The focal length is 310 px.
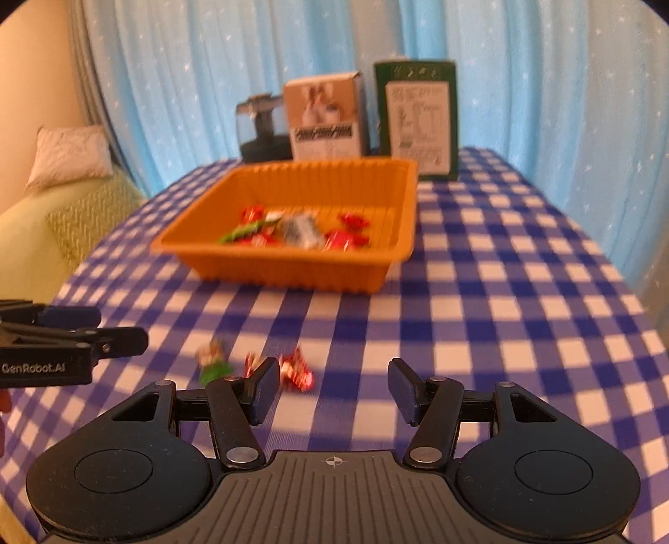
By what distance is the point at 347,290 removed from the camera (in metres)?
0.299

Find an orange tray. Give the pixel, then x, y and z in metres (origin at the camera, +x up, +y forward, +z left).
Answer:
(292, 268), at (0.020, 0.283, 0.037)

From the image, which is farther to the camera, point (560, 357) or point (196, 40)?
point (196, 40)

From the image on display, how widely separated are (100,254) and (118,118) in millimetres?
1103

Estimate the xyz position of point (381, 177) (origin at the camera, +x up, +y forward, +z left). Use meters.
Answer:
(0.145, 0.383, -0.062)

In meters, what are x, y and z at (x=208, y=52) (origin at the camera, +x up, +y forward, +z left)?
(0.776, 0.742, 0.408)

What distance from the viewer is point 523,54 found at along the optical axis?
49.0 centimetres

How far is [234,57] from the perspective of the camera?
0.741 metres

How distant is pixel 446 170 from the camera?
18.00 inches

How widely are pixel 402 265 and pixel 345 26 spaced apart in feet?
2.511

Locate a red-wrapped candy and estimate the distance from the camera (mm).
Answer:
[294,370], 223 mm

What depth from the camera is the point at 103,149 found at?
1.053 metres

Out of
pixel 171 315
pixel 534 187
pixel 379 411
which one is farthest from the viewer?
pixel 534 187

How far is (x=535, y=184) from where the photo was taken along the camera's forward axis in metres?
0.675

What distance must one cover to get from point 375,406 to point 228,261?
0.644 feet

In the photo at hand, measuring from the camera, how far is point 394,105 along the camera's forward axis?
40.3 cm

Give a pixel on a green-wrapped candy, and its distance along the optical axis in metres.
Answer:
(213, 359), 0.233 metres

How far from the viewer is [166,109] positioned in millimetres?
983

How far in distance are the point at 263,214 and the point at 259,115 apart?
29.3cm

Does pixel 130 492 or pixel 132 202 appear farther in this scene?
pixel 132 202
